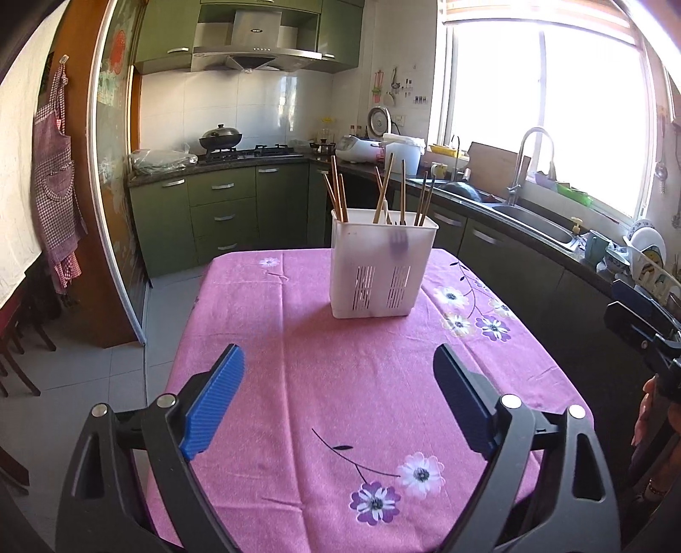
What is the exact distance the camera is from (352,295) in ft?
1.257

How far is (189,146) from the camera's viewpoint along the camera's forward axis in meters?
1.666

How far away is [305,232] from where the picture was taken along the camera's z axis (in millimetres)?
2079

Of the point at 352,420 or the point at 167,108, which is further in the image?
the point at 167,108

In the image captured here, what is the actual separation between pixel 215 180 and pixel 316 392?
63.80 inches

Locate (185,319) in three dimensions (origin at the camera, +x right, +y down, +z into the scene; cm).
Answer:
(-91.4, 24.4, 137.0)

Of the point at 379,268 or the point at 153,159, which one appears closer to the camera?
the point at 379,268

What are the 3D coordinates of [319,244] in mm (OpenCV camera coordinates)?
(-137, -260, 1952)

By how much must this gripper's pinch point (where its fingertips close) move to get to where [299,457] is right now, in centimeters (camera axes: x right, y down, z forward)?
(-3.9, 14.3, 8.4)

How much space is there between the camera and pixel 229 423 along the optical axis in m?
0.237

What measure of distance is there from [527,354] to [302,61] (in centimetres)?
220.8

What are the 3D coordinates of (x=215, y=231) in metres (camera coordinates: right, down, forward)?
(-0.858, -0.331, 1.668)

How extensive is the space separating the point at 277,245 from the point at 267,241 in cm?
9.5

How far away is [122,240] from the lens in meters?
1.079

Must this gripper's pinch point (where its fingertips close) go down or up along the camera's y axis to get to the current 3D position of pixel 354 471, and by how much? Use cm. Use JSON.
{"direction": "down", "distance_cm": 15.4}

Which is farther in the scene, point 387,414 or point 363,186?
point 363,186

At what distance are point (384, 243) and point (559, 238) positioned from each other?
104.8 cm

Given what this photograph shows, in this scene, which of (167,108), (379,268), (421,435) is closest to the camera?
(421,435)

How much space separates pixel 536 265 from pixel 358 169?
40.39 inches

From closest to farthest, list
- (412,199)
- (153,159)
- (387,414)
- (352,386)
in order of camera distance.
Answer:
(387,414) < (352,386) < (412,199) < (153,159)

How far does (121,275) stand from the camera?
3.117 ft

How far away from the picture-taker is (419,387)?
0.985 ft

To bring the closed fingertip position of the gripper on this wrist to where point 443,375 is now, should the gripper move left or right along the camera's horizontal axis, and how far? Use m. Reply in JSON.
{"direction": "right", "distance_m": 0.043}

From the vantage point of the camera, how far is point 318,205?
5.978ft

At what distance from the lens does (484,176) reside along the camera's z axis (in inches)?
46.93

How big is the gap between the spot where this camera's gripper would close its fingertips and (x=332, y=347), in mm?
232

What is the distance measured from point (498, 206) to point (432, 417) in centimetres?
101.4
